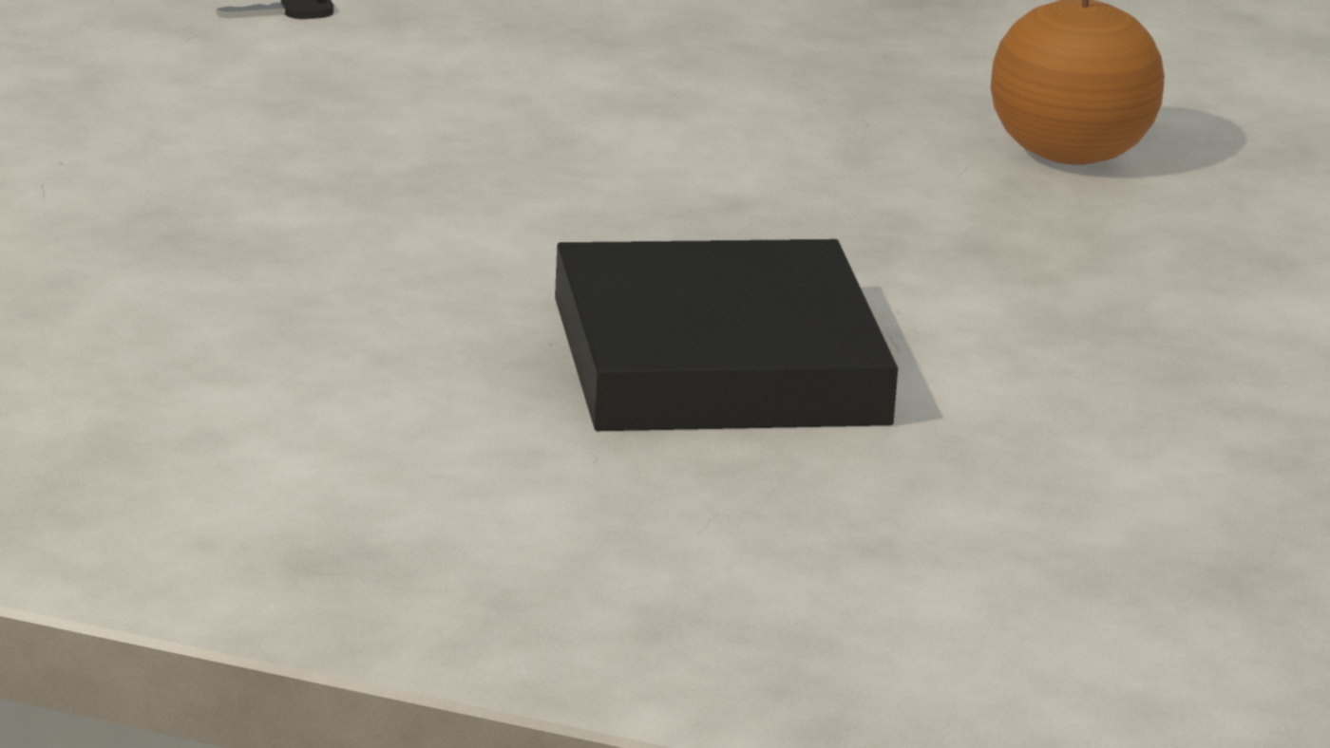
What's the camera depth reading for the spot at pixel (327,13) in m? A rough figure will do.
roughly 1.6 meters
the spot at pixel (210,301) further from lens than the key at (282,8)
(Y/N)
N
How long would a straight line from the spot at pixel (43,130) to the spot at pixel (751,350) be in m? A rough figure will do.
roughly 0.3 meters
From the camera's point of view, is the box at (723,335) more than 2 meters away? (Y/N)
N
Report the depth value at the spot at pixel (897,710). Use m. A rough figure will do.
roughly 1.1 meters
